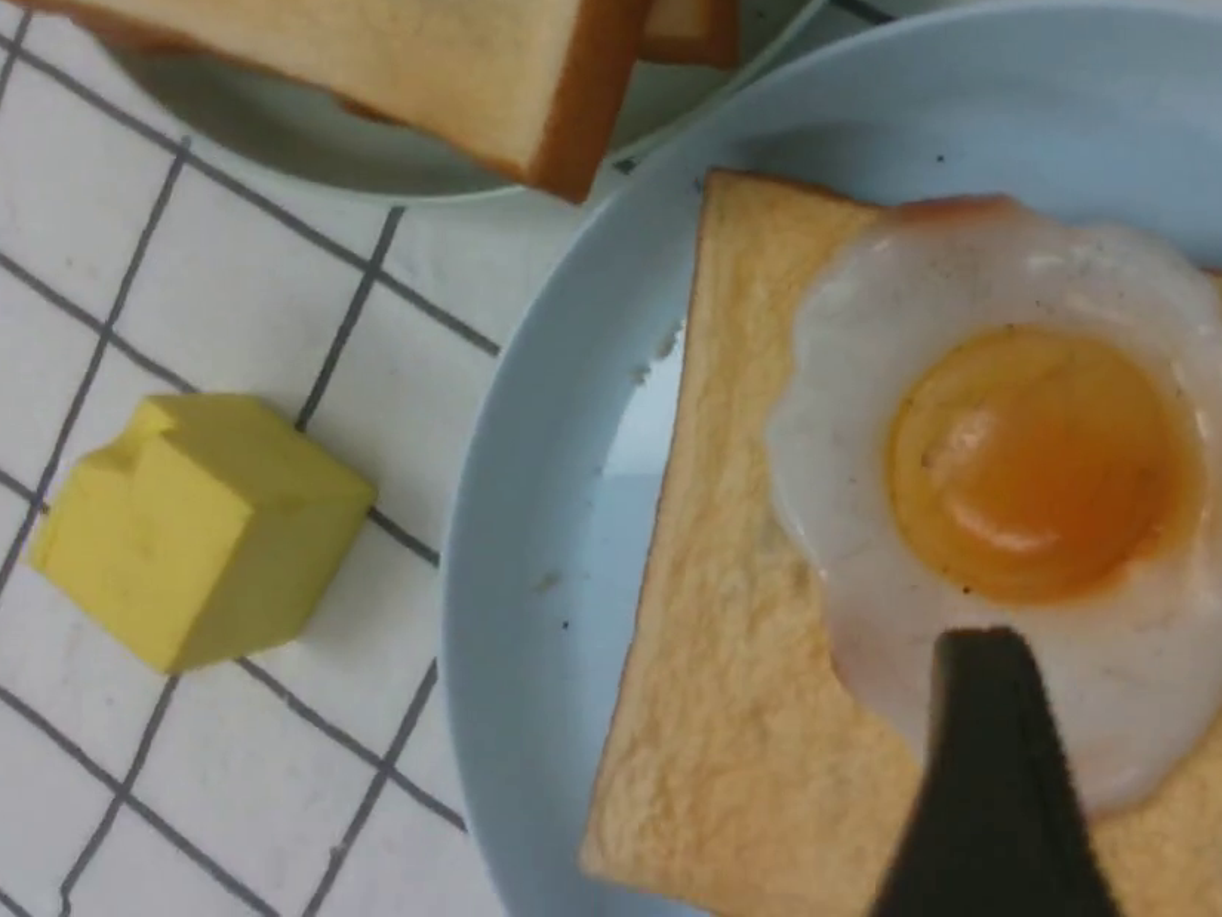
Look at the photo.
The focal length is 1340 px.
**Question:** Could you tell me whether the yellow block at pixel 206,519 would fit into a gap 3 inches wide?
**Answer:** yes

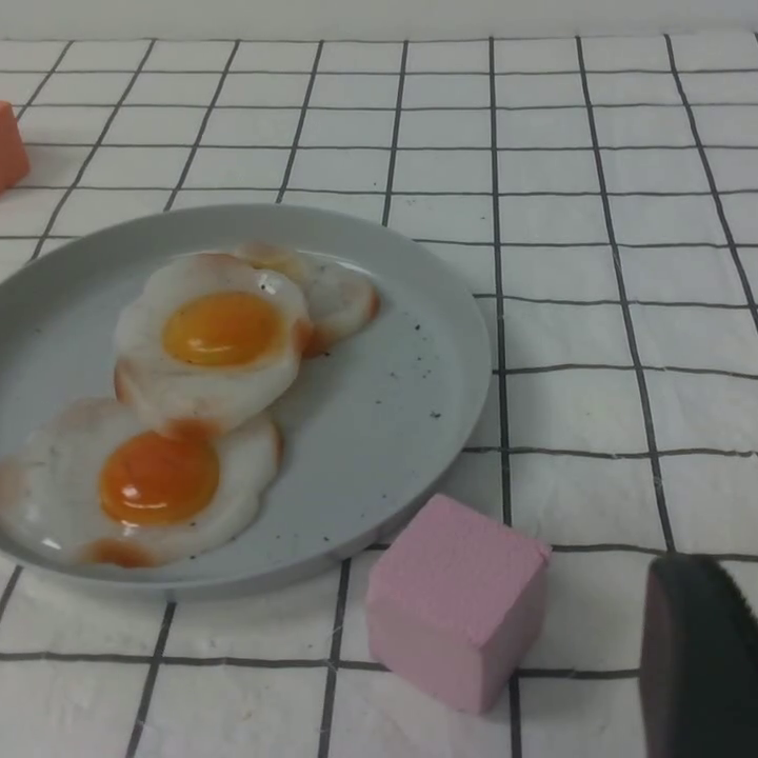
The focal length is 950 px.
**Question:** Could you tell me whether the pink cube at pixel 455,606 would fit into a gap 4 inches wide?
**Answer:** yes

